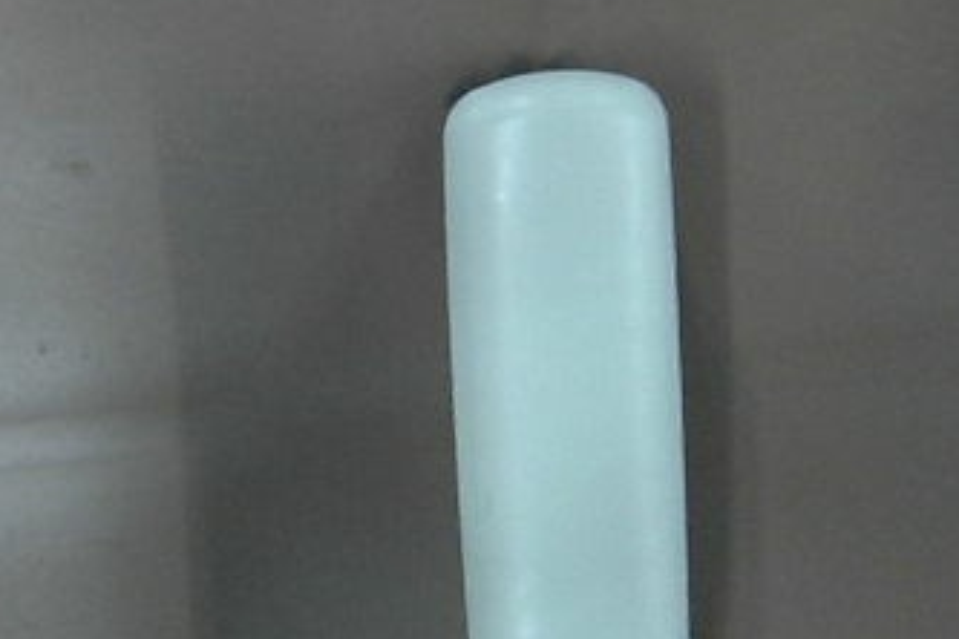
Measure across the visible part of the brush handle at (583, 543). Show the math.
Physical size ≈ 3.8 cm
Edge pixels: (465, 548), (684, 539)
Size in pixels = √((684 - 465)² + (548 - 539)²) = 219 px
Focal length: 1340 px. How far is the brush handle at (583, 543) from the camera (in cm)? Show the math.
Distance = focal length · physical size / size in pixels = 1340 · 3.8 / 219 = 23.3 cm
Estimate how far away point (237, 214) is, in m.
0.291
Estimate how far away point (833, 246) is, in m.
0.281
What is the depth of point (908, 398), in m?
0.283
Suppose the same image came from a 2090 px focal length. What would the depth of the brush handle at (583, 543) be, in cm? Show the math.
Distance = focal length · physical size / size in pixels = 2090 · 3.8 / 219 = 36.3 cm
